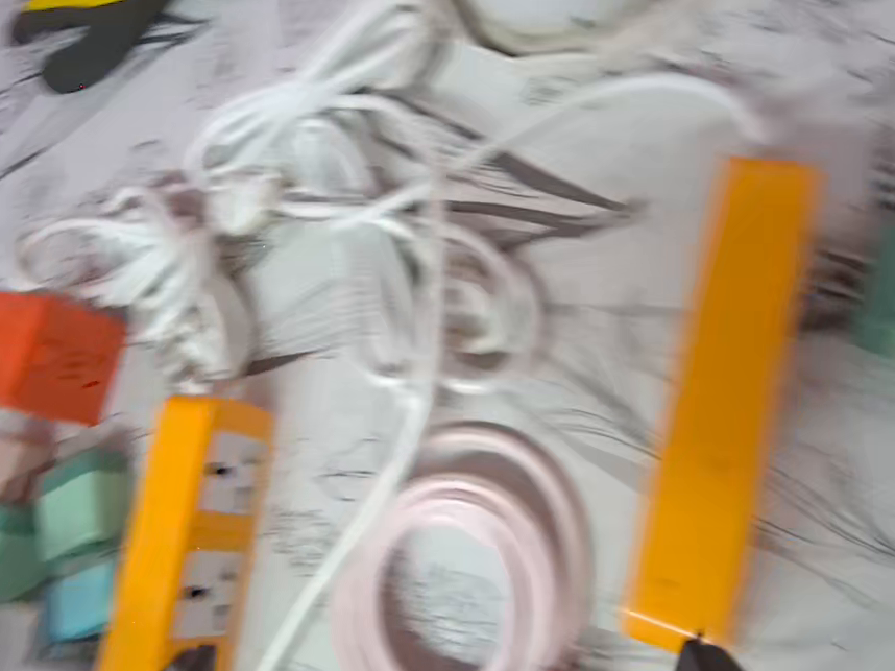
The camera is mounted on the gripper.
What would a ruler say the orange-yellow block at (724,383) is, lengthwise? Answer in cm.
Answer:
15 cm
